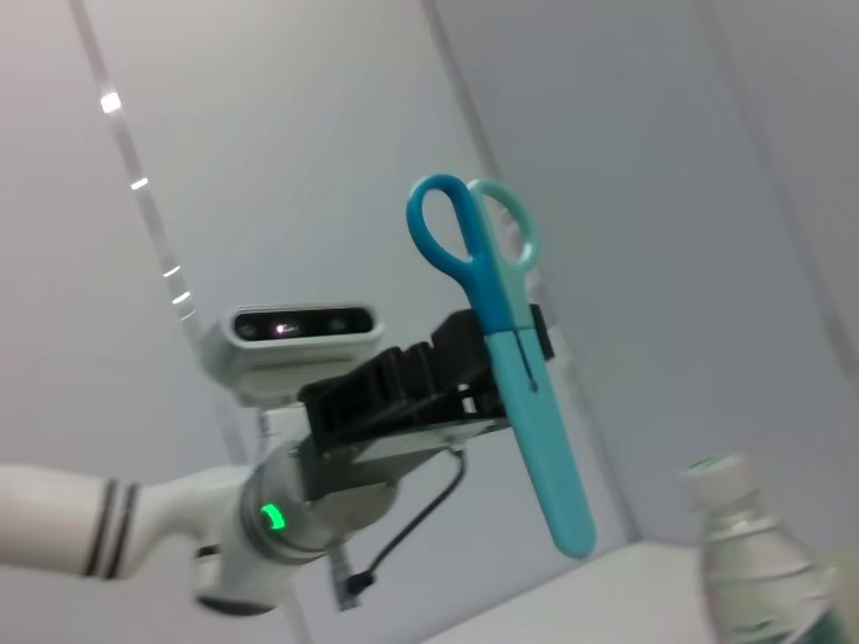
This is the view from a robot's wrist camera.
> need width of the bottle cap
Looks like 3 cm.
